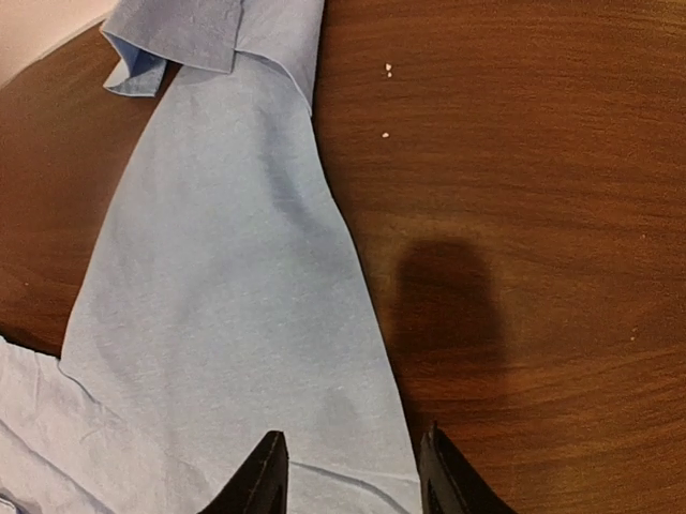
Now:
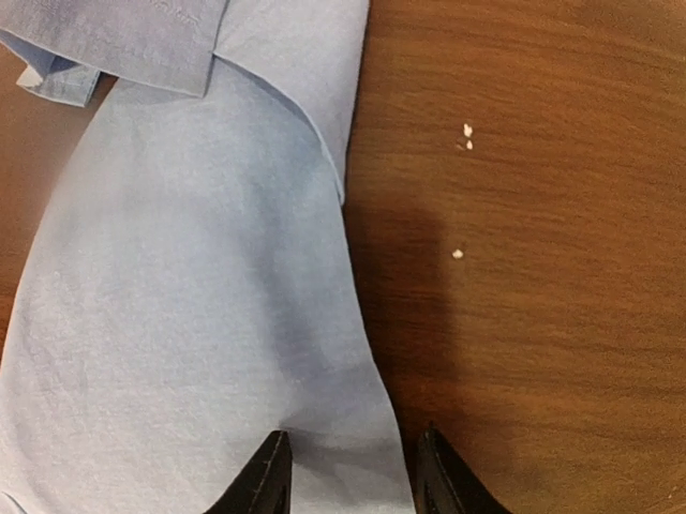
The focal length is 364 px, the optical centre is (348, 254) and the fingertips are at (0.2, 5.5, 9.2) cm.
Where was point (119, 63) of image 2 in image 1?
[181, 57]
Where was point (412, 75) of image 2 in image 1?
[353, 43]
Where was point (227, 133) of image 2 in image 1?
[245, 90]
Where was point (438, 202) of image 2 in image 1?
[372, 108]
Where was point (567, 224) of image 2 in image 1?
[464, 109]
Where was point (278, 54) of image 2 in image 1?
[269, 43]
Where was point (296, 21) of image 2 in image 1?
[279, 24]
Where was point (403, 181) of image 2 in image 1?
[349, 101]
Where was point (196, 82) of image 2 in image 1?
[226, 65]
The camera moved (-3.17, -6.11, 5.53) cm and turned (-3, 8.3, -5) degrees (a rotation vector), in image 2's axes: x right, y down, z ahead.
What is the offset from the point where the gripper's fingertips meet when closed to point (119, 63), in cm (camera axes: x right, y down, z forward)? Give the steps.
Same point in image 1: (181, 57)
Lens distortion: too large to triangulate
Estimated depth ≈ 7.6 cm
Right of the camera ≈ -6.3 cm
Down from the camera ≈ -5.2 cm
From the fingertips = (right, down, depth) - fingertips = (-6.3, -5.2, 7.6) - (0.2, 5.5, 9.2) = (-6.5, -10.7, -1.6) cm
Between the fingers? no
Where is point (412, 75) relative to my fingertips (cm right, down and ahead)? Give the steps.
Same point in image 1: (353, 43)
Lens distortion: significant, but it mostly cancels in the depth
Without the rotation = (353, 43) rotated by (3, -8.3, 5) degrees = (319, 15)
Parallax in x = 319 - 412 = -93 px
Pixels from centre = 319 - 348 = -29 px
Depth = (focal length * move right - pixels from centre * move ahead) / parallax = (364 * (-3.17) - (-29) * 5.53) / (-93) = (-1153.88 - (-160.37)) / (-93) = -993.51 / (-93) = 10.7 cm
Right of the camera ≈ 2.0 cm
Down from the camera ≈ -5.9 cm
From the fingertips = (right, down, depth) - fingertips = (2.0, -5.9, 10.7) - (0.2, 5.5, 9.2) = (1.8, -11.4, 1.5) cm
Between the fingers? no
